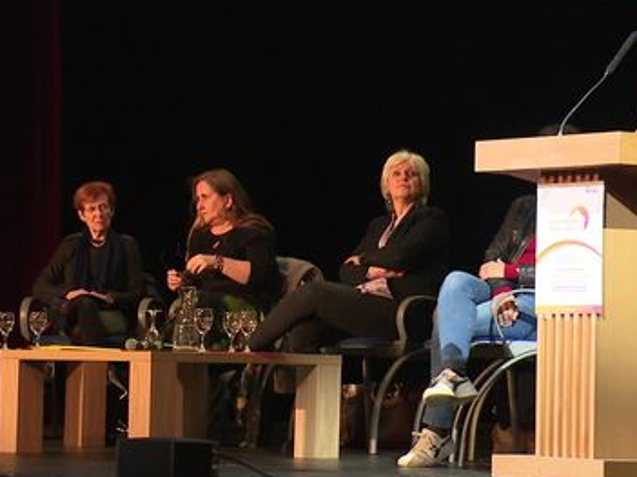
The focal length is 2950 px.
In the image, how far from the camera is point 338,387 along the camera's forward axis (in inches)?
339

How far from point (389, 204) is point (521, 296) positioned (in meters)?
1.46

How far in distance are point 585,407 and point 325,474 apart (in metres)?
0.84

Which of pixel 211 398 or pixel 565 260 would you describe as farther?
pixel 211 398

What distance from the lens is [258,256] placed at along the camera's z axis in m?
9.84

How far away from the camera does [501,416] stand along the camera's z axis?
9.44 metres

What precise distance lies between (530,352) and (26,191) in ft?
15.2

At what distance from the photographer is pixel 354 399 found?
982cm

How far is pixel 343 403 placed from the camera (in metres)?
9.89

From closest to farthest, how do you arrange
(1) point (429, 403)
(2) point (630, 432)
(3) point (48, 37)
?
(2) point (630, 432), (1) point (429, 403), (3) point (48, 37)

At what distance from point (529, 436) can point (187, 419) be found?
3.53ft

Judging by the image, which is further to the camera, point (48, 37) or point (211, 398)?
point (48, 37)

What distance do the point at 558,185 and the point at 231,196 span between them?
3682mm

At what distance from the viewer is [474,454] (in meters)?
8.59

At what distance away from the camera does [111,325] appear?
1026 centimetres

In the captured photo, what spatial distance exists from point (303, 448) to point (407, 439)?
130 cm

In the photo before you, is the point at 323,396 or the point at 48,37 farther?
the point at 48,37

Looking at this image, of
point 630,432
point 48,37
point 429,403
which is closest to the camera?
point 630,432

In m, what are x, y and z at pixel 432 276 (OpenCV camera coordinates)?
(0.37, 0.12, 9.50)

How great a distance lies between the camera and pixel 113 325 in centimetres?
1026

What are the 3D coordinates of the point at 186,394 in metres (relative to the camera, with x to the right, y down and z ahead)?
(-0.37, 0.44, 8.31)

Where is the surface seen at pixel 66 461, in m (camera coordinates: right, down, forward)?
(-0.66, 0.58, 7.69)

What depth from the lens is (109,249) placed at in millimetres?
10489
